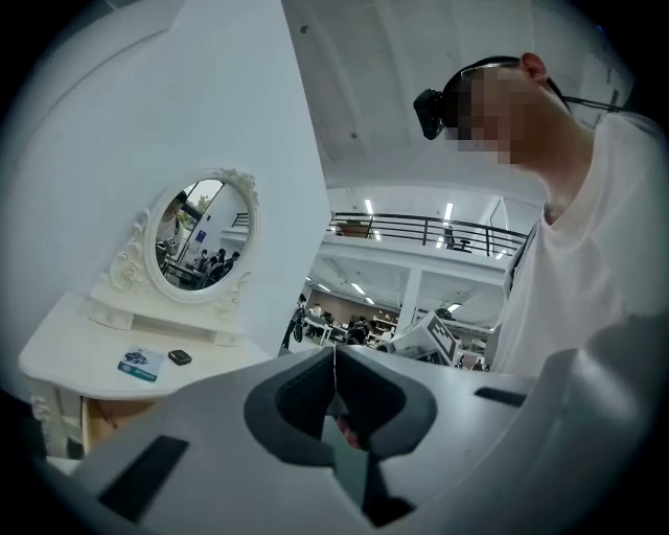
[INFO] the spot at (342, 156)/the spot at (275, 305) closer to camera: The spot at (275, 305)
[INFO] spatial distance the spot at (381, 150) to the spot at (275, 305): 4.53 meters
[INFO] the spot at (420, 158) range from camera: 3.25 meters
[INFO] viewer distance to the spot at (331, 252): 3.55 meters
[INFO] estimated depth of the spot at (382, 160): 3.74 meters
